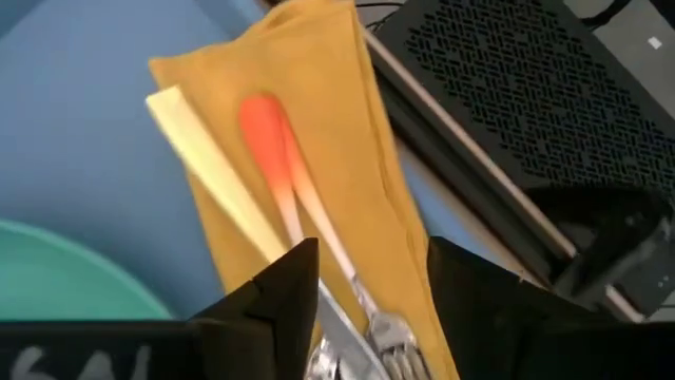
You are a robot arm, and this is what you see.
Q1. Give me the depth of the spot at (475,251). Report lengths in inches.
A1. about 7.2 inches

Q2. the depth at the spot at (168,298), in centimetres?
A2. about 18.9 centimetres

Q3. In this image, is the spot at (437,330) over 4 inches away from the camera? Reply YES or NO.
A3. YES

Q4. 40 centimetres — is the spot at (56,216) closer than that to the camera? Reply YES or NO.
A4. YES

